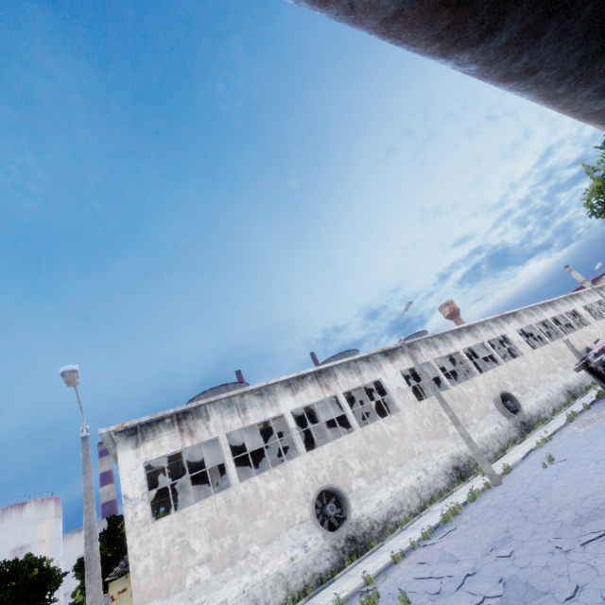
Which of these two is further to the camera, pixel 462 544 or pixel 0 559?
pixel 0 559

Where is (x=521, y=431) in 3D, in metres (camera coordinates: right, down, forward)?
(17.35, 10.23, 23.98)

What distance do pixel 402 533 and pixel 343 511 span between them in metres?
3.09

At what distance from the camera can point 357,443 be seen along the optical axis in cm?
1895

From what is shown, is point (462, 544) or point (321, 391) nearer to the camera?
point (462, 544)

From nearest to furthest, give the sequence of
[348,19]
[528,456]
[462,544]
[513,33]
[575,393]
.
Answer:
[348,19] < [513,33] < [462,544] < [528,456] < [575,393]

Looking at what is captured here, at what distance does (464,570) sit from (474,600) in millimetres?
1811

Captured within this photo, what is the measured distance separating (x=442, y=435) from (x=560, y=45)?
79.7ft

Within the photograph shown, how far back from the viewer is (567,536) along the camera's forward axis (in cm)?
797

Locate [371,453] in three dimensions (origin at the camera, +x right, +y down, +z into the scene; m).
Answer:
(4.27, 9.39, 18.84)

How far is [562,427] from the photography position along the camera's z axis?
2033cm

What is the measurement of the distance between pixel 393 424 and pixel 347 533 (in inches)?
285

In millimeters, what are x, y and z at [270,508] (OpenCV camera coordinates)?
(-1606, 10429, 15344)

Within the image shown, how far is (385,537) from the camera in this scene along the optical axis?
16.2 m

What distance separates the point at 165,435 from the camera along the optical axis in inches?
624

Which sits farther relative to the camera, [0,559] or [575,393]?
[0,559]

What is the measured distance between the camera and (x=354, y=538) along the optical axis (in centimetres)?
1570

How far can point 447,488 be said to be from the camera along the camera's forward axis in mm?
19047

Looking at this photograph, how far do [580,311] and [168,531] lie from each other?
171 ft

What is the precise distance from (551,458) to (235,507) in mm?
15442

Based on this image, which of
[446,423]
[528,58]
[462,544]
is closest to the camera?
[528,58]

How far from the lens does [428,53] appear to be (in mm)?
1301

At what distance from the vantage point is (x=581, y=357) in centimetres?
2481
